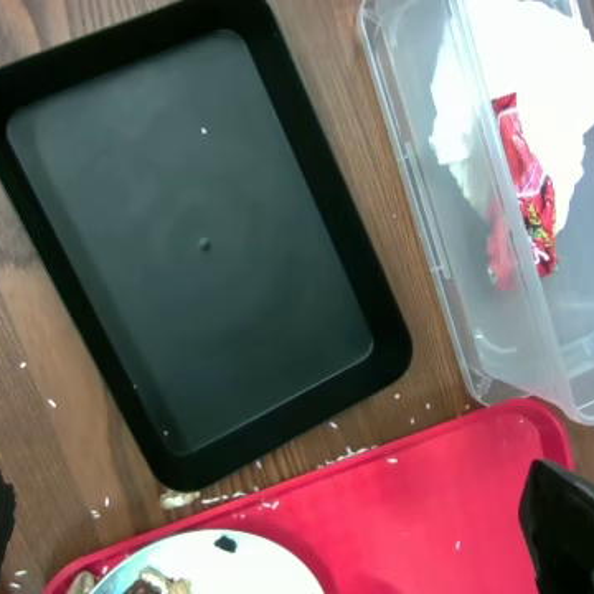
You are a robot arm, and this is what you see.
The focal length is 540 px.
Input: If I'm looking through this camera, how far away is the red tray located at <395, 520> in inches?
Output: 15.8
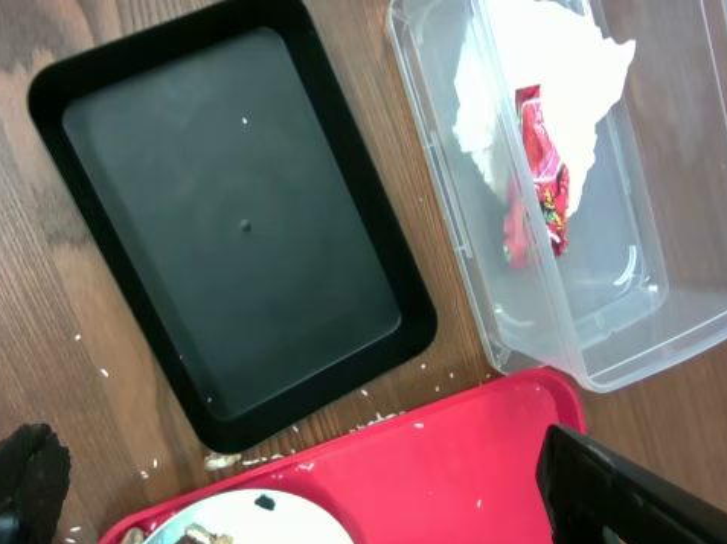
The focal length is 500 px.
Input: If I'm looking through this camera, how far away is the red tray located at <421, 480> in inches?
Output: 15.8
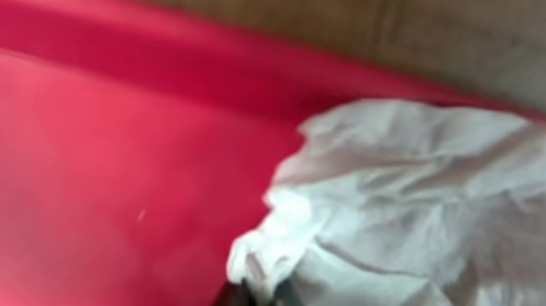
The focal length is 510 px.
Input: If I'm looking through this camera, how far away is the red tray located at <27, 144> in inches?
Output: 3.4
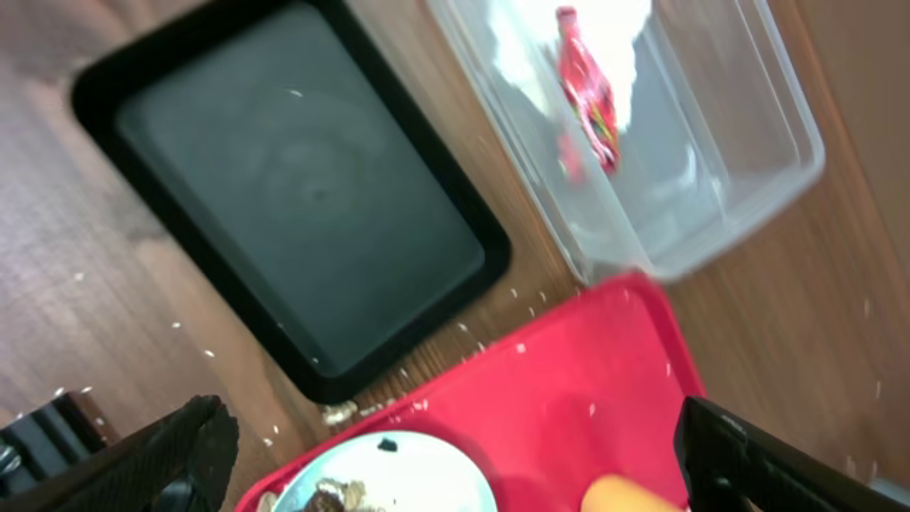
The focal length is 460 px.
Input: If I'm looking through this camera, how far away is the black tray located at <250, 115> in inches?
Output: 13.3
